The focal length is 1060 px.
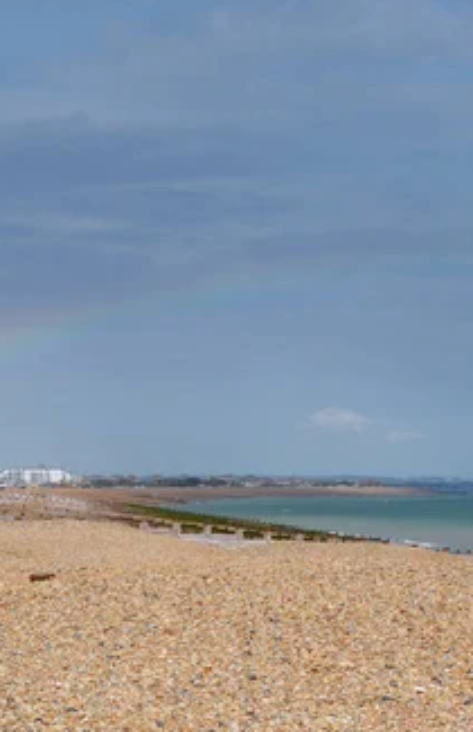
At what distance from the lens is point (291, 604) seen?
18.0 m

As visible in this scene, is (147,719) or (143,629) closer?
(147,719)

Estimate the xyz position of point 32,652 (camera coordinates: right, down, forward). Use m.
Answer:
(-2.97, 4.16, 15.05)

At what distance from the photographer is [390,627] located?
16.4 meters

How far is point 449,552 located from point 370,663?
1621 inches

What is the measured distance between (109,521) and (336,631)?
52.7 meters

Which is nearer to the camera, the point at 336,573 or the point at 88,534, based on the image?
the point at 336,573

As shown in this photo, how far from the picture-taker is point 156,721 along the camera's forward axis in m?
11.3

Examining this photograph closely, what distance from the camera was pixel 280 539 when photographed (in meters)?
55.2

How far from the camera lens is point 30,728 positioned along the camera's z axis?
11.1 meters

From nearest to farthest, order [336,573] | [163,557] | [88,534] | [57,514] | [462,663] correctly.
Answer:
[462,663] → [336,573] → [163,557] → [88,534] → [57,514]

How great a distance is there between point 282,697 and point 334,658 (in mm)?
2159

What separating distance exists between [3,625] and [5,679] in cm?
380

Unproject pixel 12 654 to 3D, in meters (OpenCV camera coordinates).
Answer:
(-3.23, 4.15, 14.89)

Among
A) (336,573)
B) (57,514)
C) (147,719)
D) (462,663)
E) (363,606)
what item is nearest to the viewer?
(147,719)

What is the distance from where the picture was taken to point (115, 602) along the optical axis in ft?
61.9

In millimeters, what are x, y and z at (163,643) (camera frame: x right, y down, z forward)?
(-1103, 4160, 15524)

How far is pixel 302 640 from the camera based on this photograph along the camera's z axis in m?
15.5

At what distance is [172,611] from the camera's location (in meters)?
17.8

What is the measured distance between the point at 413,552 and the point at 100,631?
2733cm

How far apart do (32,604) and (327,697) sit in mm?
8078

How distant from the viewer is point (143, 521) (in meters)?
69.3

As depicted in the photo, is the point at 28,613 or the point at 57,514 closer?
the point at 28,613
